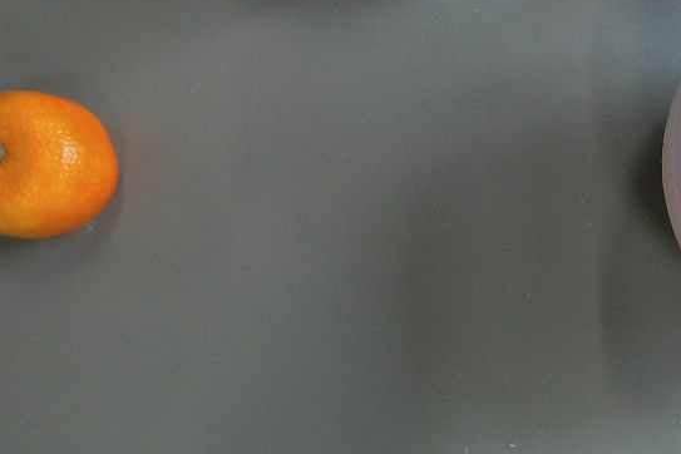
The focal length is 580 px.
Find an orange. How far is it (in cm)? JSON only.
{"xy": [53, 163], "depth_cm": 26.4}
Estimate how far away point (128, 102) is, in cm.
32.1
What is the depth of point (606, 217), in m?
0.308
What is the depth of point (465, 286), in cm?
30.4
